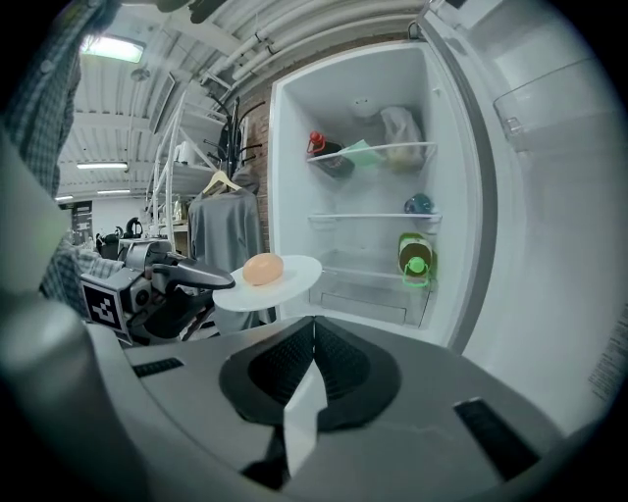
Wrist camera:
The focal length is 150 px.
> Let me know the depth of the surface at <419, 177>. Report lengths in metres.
~0.505 metres
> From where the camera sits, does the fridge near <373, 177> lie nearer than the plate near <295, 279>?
no
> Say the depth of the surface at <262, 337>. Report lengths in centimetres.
~7.5 centimetres
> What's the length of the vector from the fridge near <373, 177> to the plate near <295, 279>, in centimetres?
~64.8 centimetres
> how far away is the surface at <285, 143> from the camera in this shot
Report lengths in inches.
~14.7 inches
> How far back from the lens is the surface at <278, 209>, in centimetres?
~38.5 centimetres
